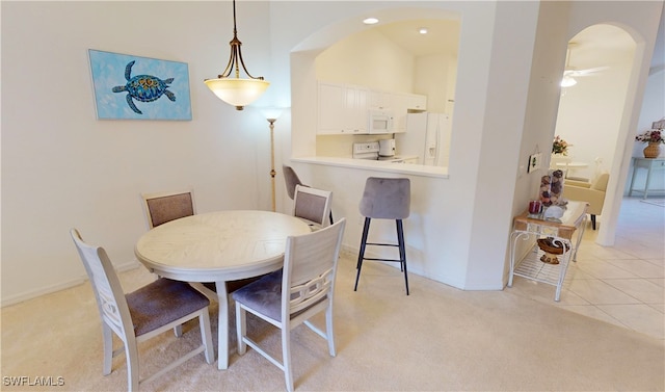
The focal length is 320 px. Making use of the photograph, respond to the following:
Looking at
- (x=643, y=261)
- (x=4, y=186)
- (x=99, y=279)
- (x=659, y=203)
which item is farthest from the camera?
(x=659, y=203)

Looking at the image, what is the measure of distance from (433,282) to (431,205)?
0.73m

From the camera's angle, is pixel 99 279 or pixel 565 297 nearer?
pixel 99 279

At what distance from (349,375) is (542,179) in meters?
2.56

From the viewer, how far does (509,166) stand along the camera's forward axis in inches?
103

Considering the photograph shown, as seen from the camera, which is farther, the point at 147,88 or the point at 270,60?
the point at 270,60

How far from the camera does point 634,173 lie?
22.9 ft

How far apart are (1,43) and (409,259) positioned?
3.69m

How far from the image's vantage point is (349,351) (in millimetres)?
2082

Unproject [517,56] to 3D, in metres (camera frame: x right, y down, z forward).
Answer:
(1.41, -1.06, 2.45)

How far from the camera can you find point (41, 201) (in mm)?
2596

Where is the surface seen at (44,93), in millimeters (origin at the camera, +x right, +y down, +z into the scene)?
(-2239, -799, 2502)

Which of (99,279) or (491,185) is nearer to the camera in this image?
(99,279)

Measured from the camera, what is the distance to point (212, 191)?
146 inches

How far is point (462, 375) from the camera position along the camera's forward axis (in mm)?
1894

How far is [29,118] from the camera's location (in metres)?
2.46

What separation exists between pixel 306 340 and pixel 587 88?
786 cm

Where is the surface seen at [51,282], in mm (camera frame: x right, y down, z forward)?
(-2413, 740, 2766)

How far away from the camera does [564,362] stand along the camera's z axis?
201cm

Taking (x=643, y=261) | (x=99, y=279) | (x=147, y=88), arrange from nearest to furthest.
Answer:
(x=99, y=279) < (x=147, y=88) < (x=643, y=261)

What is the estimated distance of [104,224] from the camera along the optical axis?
297 cm

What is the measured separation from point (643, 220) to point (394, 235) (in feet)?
15.5

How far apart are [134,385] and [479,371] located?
1.91 m
